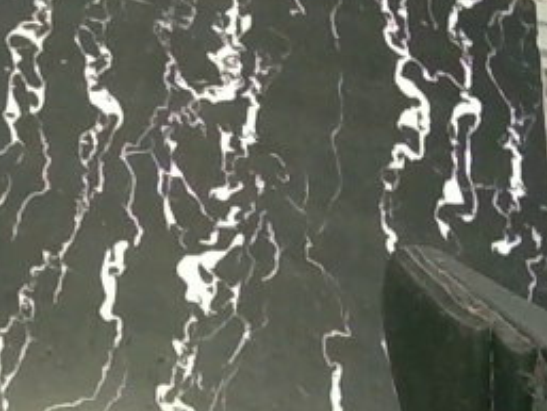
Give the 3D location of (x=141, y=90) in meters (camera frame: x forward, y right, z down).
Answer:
(0.573, -0.092, -0.080)

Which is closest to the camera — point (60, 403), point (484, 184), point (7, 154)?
point (60, 403)

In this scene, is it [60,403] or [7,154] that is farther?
[7,154]

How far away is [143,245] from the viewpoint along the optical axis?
1.711 ft

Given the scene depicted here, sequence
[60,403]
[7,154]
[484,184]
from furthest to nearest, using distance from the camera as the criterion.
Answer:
[484,184]
[7,154]
[60,403]

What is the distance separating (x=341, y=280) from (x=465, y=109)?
0.173 meters

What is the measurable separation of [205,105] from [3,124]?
0.453 feet

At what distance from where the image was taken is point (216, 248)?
0.531m

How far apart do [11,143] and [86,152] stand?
4.9 cm

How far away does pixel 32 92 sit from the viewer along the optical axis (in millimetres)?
554

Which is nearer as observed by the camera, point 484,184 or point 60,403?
point 60,403

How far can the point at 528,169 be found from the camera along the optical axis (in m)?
0.611

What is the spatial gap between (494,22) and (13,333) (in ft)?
1.428

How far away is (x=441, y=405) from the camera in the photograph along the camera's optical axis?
0.405ft

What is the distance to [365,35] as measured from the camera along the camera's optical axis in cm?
63.7

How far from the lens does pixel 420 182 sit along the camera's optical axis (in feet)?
1.925

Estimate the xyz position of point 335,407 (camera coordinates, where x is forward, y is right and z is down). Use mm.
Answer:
(502, 35, 118)

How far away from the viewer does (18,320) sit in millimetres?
483

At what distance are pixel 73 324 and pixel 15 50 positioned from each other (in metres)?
0.204

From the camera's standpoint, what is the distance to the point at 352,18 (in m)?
0.642

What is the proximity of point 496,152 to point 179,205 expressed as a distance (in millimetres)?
233

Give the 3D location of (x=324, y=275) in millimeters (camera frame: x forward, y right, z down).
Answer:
(539, 31, 44)
